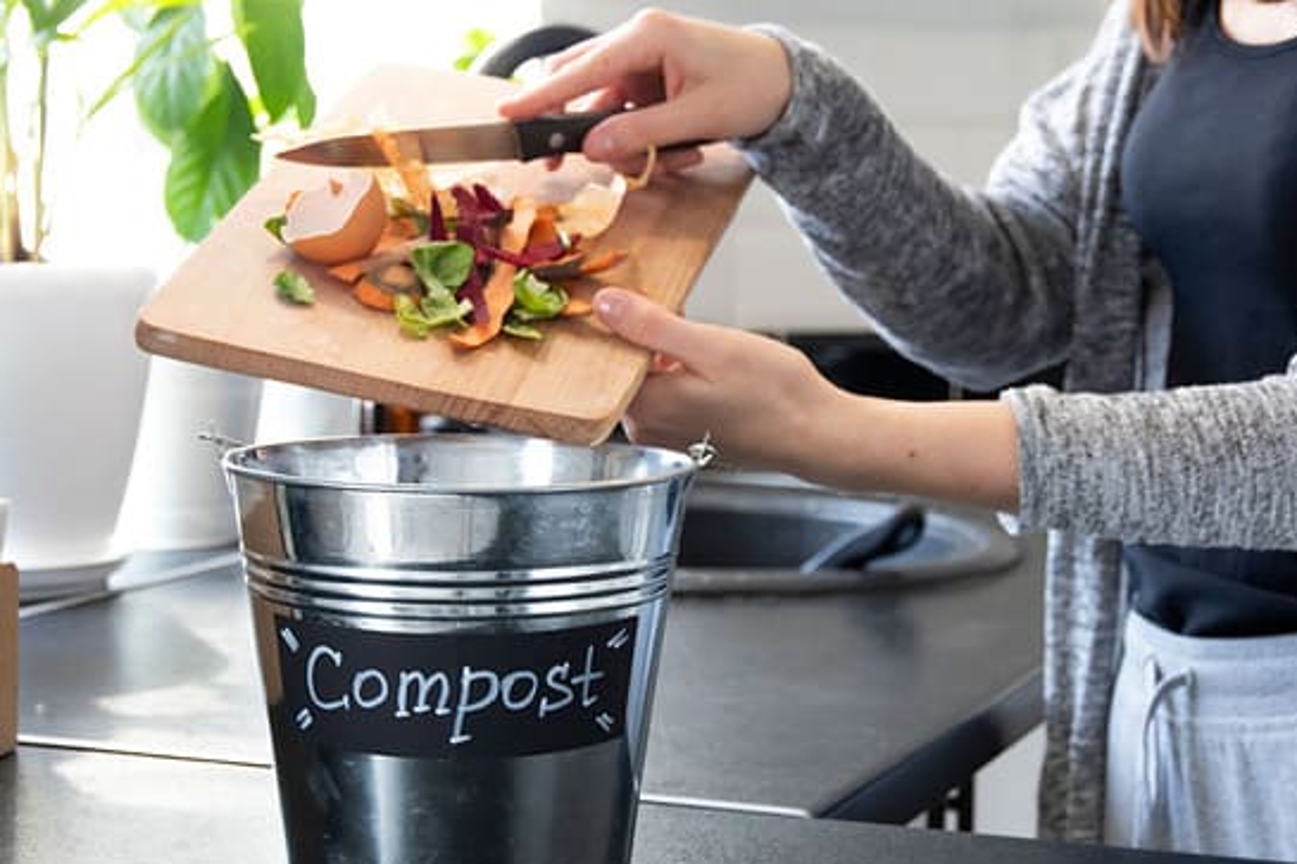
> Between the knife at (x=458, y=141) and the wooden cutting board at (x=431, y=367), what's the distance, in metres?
Around 0.242 m.
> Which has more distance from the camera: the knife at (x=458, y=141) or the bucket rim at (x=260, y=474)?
The knife.
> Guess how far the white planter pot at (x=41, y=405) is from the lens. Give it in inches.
Around 87.9 in.
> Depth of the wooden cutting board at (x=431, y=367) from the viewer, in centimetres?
Around 176.7 cm.
